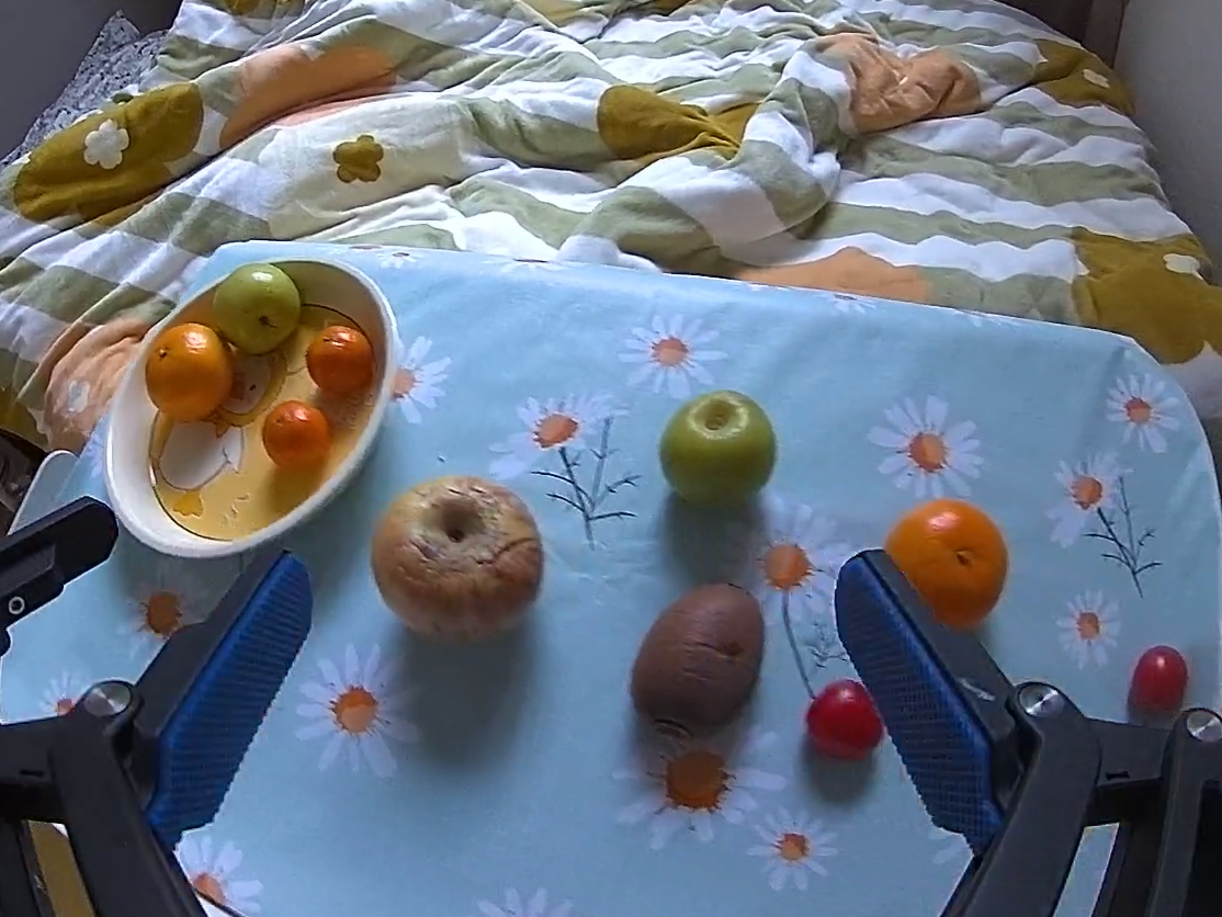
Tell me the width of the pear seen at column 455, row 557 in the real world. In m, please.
0.069 m
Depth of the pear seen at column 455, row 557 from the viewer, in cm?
24.7 cm
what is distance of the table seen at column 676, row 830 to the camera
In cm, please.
22.5 cm
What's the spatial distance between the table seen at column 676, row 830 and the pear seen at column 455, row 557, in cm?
14.6 cm
